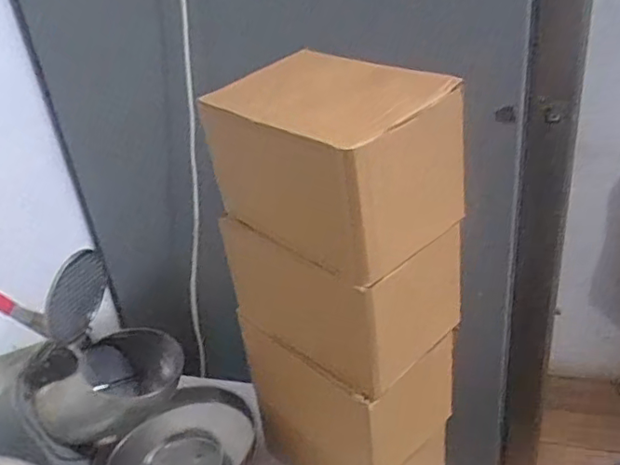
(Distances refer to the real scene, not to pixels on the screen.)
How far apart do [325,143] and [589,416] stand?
6.382 feet

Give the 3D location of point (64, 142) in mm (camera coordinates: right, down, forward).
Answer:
(-407, -149, 984)

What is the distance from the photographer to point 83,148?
98.4 centimetres

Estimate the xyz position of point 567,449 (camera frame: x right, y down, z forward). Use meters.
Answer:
(0.803, 0.678, 1.850)

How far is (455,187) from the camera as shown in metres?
0.510

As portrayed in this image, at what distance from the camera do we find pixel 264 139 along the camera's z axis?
49.8 cm

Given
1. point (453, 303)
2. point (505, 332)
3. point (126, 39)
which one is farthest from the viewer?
point (505, 332)

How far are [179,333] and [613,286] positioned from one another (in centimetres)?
141.7

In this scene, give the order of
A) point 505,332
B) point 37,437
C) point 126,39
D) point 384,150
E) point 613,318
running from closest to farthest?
point 384,150, point 37,437, point 126,39, point 505,332, point 613,318

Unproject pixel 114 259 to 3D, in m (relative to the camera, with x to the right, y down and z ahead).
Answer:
(-0.359, 0.050, 1.087)

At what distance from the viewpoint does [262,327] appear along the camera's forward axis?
0.640 metres

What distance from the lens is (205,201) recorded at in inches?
35.36

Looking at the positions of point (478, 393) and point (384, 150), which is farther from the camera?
point (478, 393)

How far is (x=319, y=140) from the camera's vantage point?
43.2 centimetres

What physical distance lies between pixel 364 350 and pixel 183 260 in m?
0.594

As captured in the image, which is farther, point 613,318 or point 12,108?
point 613,318

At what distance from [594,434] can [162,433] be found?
1.556 metres

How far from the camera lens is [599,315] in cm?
201.9

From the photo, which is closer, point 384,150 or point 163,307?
point 384,150

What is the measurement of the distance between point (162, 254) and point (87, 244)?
13.4 centimetres

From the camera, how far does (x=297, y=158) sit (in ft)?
1.547

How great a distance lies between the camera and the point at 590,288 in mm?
1934

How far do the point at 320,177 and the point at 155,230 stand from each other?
24.88 inches
